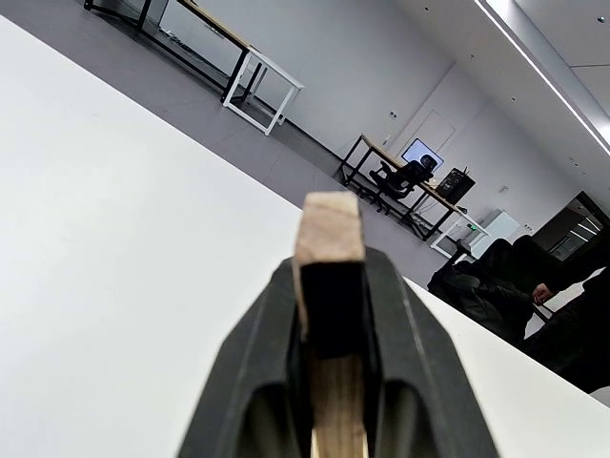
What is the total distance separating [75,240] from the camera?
206 mm

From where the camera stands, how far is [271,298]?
0.069 m

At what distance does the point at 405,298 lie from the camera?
0.220 ft

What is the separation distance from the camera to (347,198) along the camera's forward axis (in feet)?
0.252
